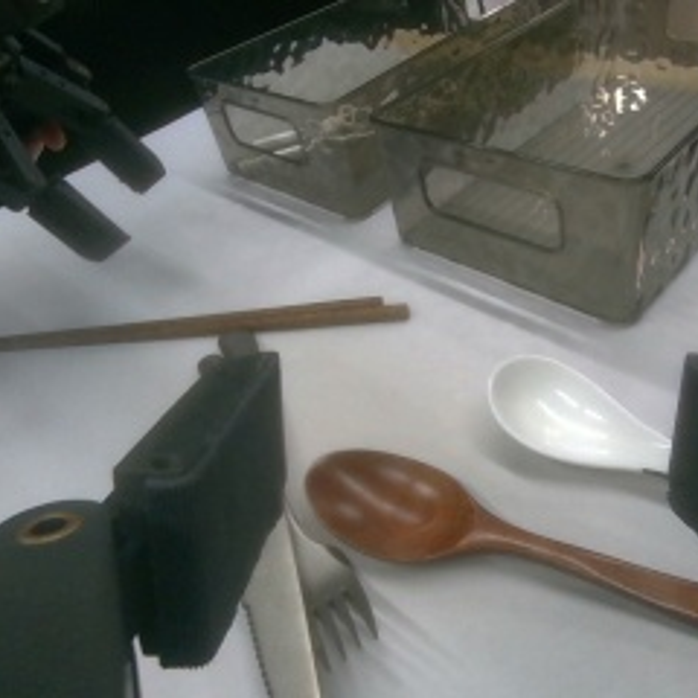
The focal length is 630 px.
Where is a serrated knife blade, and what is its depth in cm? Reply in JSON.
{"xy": [274, 603], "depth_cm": 20.4}
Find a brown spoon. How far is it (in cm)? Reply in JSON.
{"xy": [394, 504], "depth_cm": 22.3}
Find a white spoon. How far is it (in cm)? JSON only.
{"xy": [559, 414], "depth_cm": 24.8}
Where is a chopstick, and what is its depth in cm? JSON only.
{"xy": [356, 312], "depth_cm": 32.9}
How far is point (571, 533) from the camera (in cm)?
22.4
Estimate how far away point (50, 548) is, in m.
0.06
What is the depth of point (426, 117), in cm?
35.4
